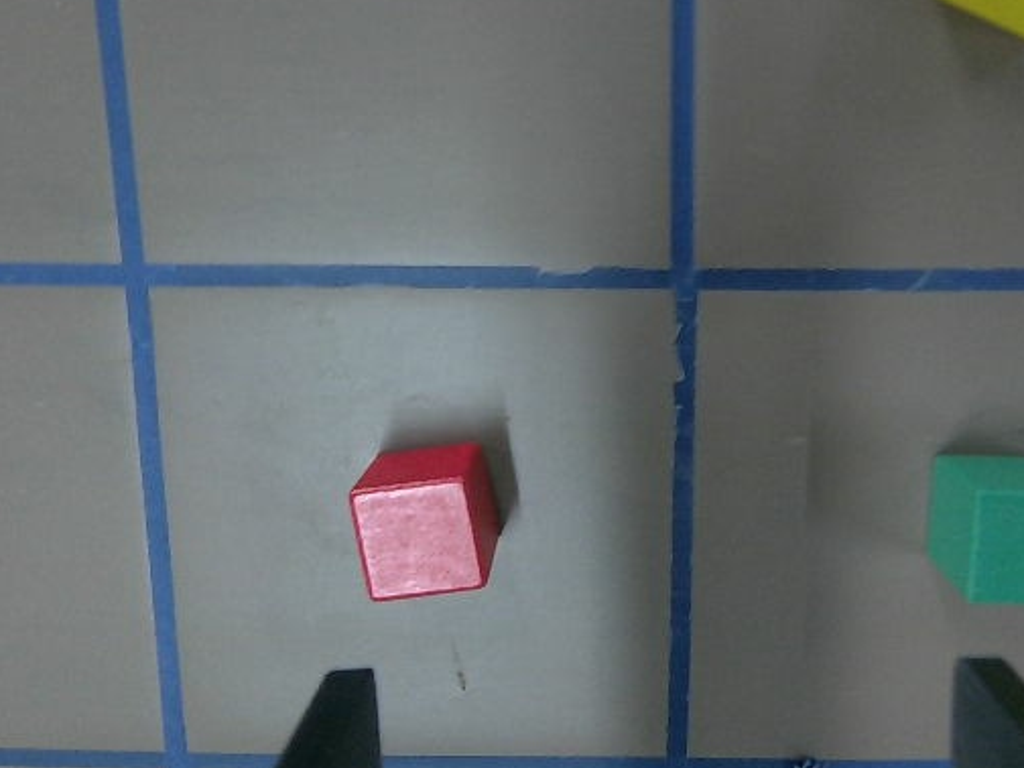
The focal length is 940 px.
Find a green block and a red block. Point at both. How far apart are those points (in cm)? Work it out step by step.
Green block: pixel (1010, 535), depth: about 37.0 cm
Red block: pixel (427, 525), depth: about 35.7 cm
Offset in the image plane: about 22.8 cm
Depth offset = 37.0 - 35.7 = 1.3 cm
Total distance = sqrt(offset in the image plane^2 + depth offset^2) = sqrt(22.8^2 + 1.3^2) = 22.8 cm
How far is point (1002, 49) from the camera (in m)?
0.37
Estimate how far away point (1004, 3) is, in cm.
34.5
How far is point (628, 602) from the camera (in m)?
0.42
